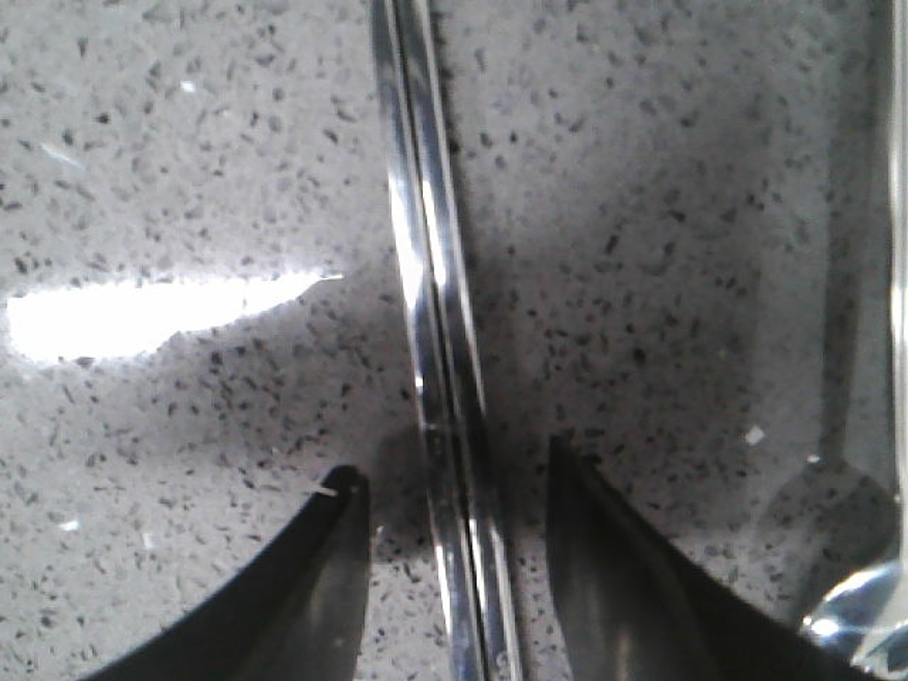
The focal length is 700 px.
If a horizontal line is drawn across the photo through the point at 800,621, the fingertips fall above it.
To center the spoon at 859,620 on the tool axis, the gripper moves 3.0 inches to the right and 1.3 inches down.
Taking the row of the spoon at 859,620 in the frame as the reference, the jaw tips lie above it.
